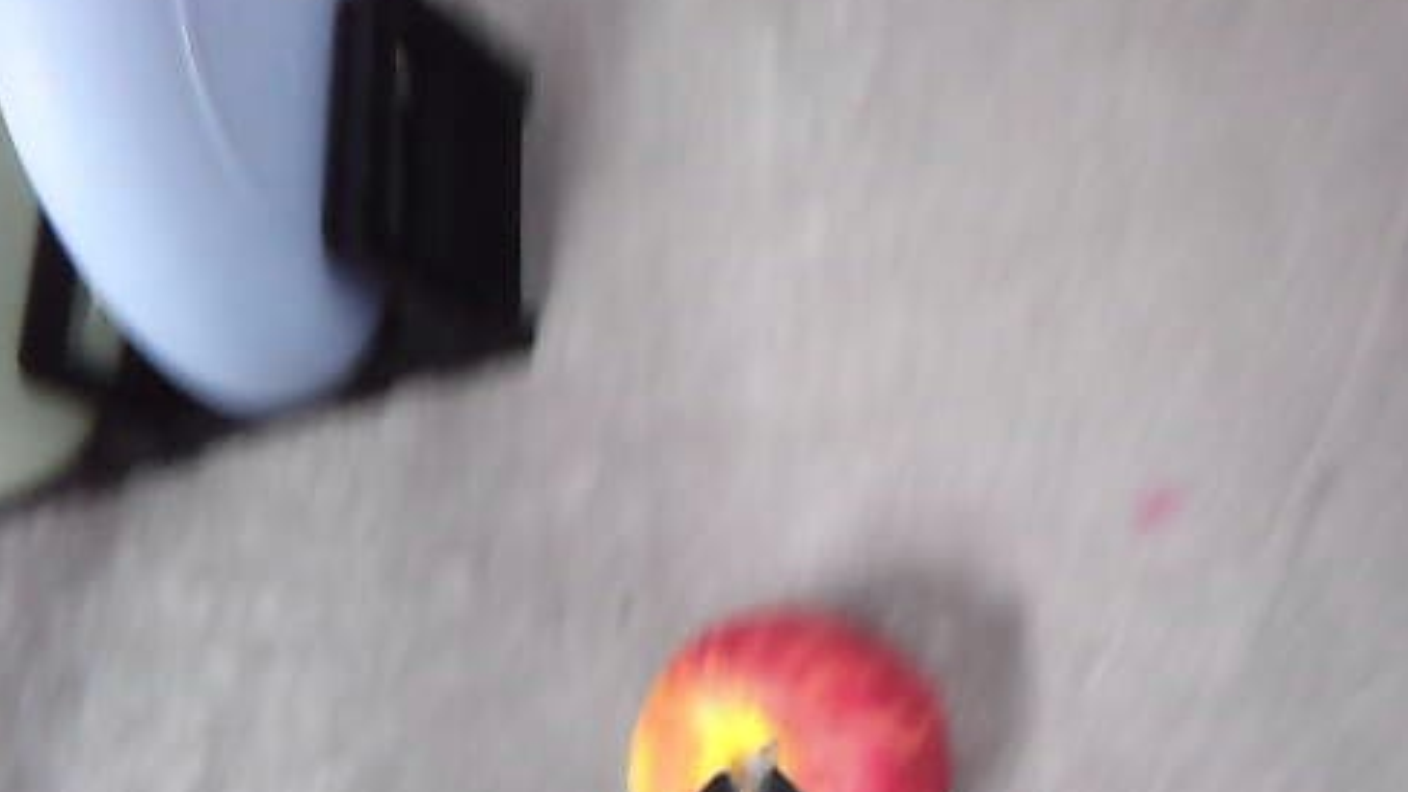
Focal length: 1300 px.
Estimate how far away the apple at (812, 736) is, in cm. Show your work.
Actual size ≈ 7.4 cm
Opposite edges: (640, 709), (951, 758)
Size in the image = √((951 − 640)² + (758 − 709)²) = 315 px
Distance = focal length × actual size ÷ size in the image = 1300 × 7.4 ÷ 315 = 30.5 cm
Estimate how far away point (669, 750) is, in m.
0.304
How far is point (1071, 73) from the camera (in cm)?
37.0
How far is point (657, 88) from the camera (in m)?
0.449
